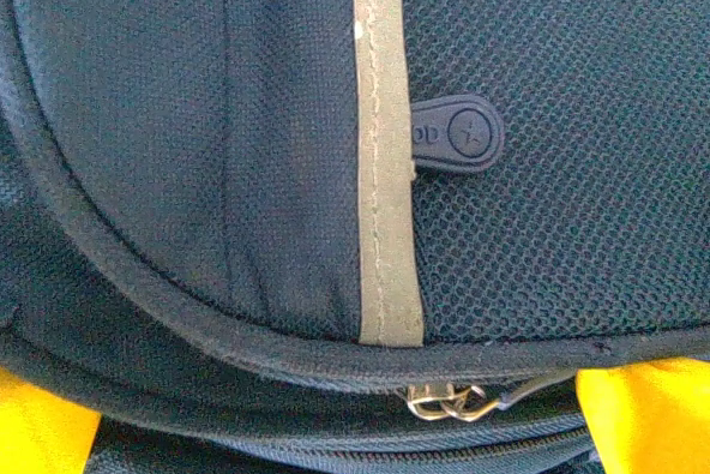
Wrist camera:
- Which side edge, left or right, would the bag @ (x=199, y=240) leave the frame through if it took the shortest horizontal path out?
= left
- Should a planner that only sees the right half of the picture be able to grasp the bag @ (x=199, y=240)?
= no
